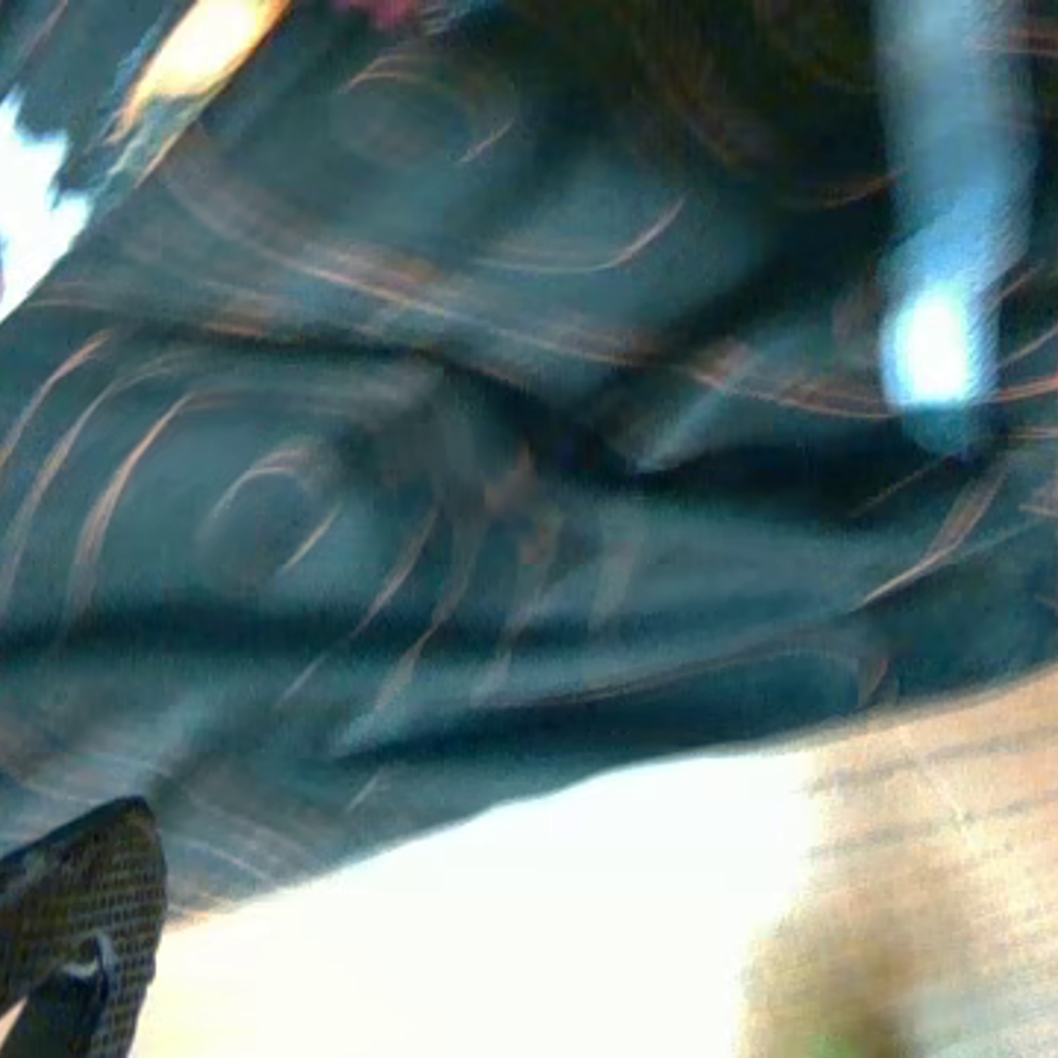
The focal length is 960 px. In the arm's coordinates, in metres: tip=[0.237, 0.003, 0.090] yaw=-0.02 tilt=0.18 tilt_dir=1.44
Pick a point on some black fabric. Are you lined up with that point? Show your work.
Black fabric: pixel (412, 504)
Where the gripper would land: (616, 568)
Offset right in the image ≈ -0.041 m
Offset up in the image ≈ 0.013 m
Image right, in the arm's axes = (cos(yaw), sin(yaw)) = (cos(-0.02), sin(-0.02)) = (1.000, -0.020)
Image up, in the arm's axes = (-sin(yaw), cos(yaw)) = (0.020, 1.000)
Move = offset right × image right + offset up × image up = -0.041 × (1.000, -0.020) + 0.013 × (0.020, 1.000) = (-0.041, 0.014) m
New position = tip + move = (0.237, 0.003) + (-0.041, 0.014) = (0.196, 0.017) m
Length of the move = √((-0.041)² + 0.014²) = 0.043 m
Lined up (within 0.02 m)? 0.043 ≥ 0.02, so no
